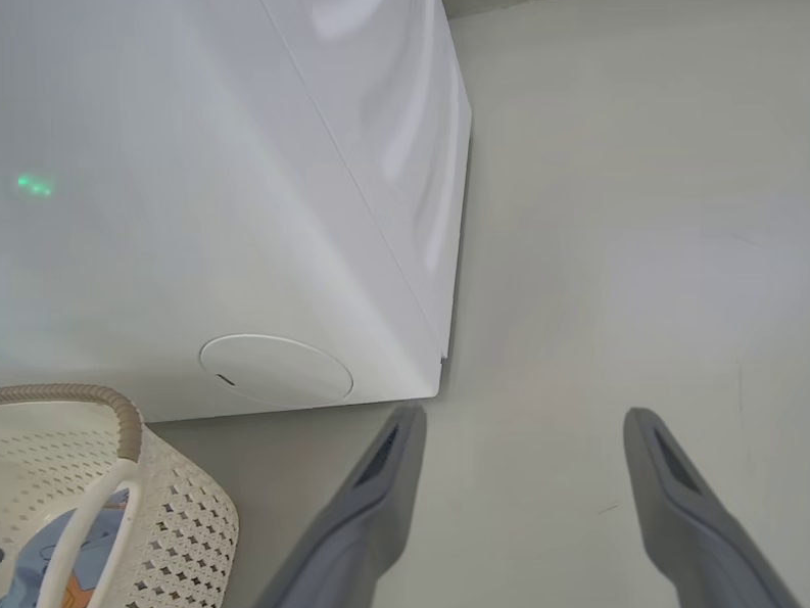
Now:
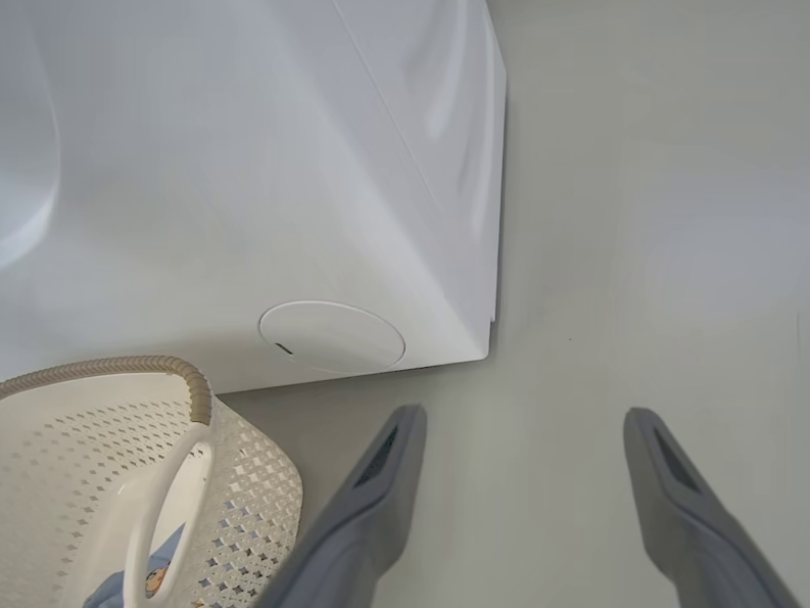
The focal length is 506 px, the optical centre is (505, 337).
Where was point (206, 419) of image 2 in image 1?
[135, 455]
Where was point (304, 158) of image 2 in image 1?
[251, 196]
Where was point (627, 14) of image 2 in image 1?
[590, 63]
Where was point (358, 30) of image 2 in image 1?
[314, 72]
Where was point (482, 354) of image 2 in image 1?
[433, 391]
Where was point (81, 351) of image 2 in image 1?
[8, 373]
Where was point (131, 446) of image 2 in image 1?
[56, 475]
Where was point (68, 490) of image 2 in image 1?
out of view
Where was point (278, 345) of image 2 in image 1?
[219, 376]
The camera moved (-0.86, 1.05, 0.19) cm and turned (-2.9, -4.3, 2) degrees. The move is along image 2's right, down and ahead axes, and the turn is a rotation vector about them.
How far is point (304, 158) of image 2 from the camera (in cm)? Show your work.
Match in image 1: (251, 196)
Lens distortion: small
Without the rotation = (251, 196) rotated by (2.9, 4.3, -2) degrees = (289, 182)
Parallax in y = 182 - 158 = 24 px
Pixels from centre = 182 - 337 = -155 px
Depth = (focal length * move down - pixels from centre * move ahead) / parallax = (506 * 1.05 - (-155) * 0.19) / 24 = (531.3 - (-29.45)) / 24 = 560.75 / 24 = 23.4 cm
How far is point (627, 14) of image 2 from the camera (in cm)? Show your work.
Match in image 1: (590, 63)
Lens distortion: small
Without the rotation = (590, 63) rotated by (2.9, 4.3, -2) degrees = (622, 21)
Parallax in y = 21 - 14 = 7 px, too small to triangulate
Depth by eye: about 63.7 cm
